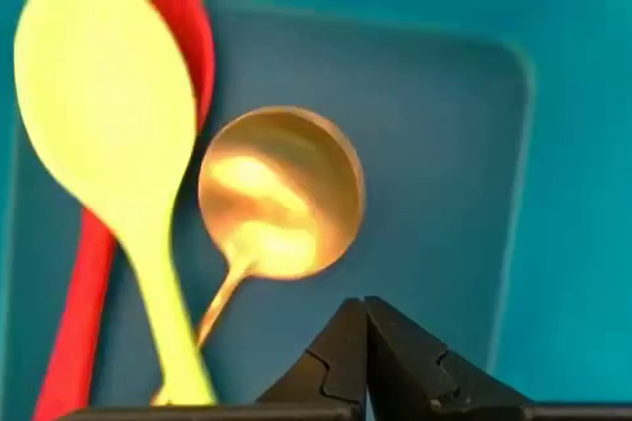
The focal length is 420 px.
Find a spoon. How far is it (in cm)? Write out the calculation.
Pixel: (282, 181)
Edges: (205, 225), (360, 225)
Size in the image = 360 - 205 = 155 px
Physical size ~ 4.8 cm
Depth = focal length * physical size / size in the image = 420 * 4.8 / 155 = 13.0 cm
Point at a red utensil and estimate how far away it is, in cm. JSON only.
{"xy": [65, 389], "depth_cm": 13.8}
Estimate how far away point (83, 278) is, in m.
0.136
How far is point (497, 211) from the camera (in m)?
0.145
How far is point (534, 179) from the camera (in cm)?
13.9
